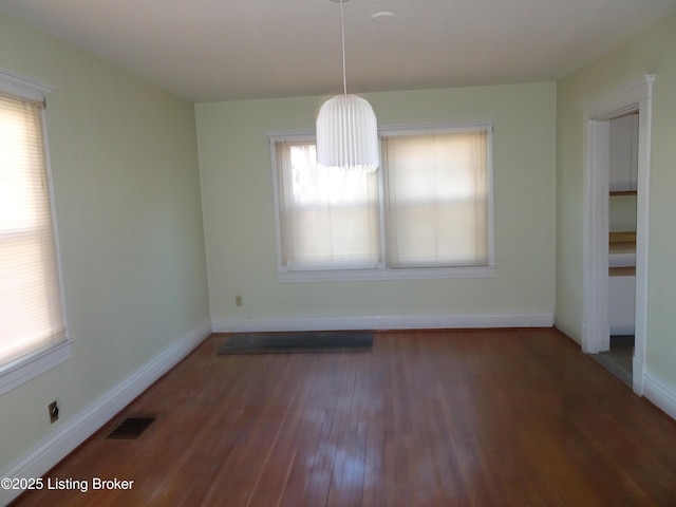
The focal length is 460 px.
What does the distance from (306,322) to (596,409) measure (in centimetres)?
287

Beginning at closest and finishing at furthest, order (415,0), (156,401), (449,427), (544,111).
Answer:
(415,0)
(449,427)
(156,401)
(544,111)

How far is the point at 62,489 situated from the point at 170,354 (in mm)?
1726

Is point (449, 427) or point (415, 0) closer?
point (415, 0)

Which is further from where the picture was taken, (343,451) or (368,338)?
(368,338)

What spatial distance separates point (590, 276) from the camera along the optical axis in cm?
398

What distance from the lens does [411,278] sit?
16.1 feet

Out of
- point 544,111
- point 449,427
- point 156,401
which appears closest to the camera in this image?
point 449,427

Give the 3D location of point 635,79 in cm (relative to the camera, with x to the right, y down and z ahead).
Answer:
(204, -119, 313)

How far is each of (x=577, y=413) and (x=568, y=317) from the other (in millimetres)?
1670

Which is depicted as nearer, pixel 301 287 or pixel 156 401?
pixel 156 401

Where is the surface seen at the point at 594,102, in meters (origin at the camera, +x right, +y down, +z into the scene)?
(2.08, -1.22, 3.72)

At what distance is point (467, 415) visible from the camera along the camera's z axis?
3.05 m

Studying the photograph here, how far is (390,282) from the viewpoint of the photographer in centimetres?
492

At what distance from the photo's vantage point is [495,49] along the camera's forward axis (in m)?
3.38

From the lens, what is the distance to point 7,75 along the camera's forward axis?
7.89 feet

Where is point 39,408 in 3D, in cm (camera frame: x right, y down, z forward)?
(-169, 88, 259)

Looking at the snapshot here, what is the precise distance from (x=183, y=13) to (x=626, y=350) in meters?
4.30

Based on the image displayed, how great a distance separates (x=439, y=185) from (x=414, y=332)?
1570 mm

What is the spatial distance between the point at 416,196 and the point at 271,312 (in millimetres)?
2012

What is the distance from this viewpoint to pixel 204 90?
14.1ft

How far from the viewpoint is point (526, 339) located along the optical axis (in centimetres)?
450

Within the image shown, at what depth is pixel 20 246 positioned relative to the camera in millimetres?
2494
